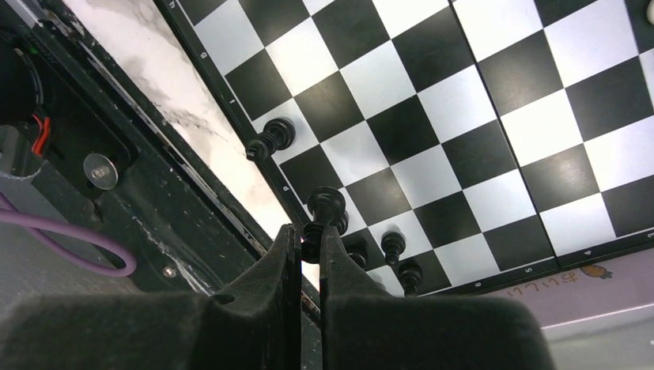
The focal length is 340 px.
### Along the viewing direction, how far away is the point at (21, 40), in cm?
The point at (21, 40) sits about 23.9 cm away.

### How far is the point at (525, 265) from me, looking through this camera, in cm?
About 21.2 cm from the camera.

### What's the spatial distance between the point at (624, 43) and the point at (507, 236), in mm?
Around 113 mm, point to point.

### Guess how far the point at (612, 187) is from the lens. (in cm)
Roughly 18.4 cm from the viewpoint.

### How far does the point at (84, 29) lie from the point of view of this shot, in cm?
Roughly 23.3 cm from the viewpoint.

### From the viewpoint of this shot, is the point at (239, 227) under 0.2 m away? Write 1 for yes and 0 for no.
0

